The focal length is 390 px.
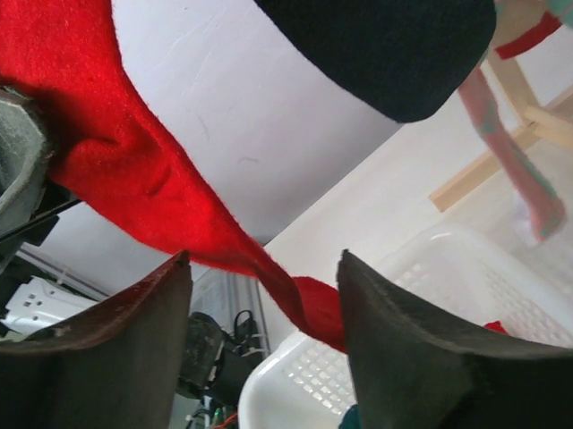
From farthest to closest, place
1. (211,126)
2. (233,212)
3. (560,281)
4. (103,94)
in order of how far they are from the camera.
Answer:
(233,212) → (211,126) → (560,281) → (103,94)

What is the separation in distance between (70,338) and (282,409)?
0.34 metres

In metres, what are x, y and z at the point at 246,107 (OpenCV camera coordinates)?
(-0.068, -0.179, 0.643)

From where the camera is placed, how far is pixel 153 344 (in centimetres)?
9.7

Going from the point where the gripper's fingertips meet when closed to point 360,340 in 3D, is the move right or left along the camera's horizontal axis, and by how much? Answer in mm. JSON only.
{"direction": "right", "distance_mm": 31}

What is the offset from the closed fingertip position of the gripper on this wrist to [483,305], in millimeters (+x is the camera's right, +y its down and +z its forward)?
(178, 62, 190)

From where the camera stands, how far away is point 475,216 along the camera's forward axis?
1.447 ft

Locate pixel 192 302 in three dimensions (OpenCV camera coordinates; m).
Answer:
(-0.190, 0.178, 0.771)

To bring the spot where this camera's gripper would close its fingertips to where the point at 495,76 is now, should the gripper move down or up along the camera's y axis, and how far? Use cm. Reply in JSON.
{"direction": "up", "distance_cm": 15.8}

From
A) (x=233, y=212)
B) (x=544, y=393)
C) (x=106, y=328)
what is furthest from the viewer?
(x=233, y=212)

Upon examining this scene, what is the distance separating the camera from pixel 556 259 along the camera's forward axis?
14.02 inches

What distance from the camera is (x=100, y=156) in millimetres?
117

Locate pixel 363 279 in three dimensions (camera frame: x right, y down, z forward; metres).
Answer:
(0.022, 0.019, 0.116)

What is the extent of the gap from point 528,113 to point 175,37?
1.565ft

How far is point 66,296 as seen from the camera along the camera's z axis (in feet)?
1.54

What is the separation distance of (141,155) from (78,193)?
42mm

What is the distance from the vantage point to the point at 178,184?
115 mm

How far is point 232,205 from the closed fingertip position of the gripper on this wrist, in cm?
59.6

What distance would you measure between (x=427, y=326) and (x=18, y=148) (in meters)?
0.13

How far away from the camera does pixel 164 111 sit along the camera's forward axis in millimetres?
622

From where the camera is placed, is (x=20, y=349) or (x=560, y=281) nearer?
(x=20, y=349)

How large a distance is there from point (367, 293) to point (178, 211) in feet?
0.21

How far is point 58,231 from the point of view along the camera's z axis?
27.55 inches

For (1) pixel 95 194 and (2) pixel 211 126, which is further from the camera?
(2) pixel 211 126

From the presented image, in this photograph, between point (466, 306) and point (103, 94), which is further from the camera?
point (466, 306)

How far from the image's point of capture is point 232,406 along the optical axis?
487 millimetres

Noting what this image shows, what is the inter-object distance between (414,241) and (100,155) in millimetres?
279
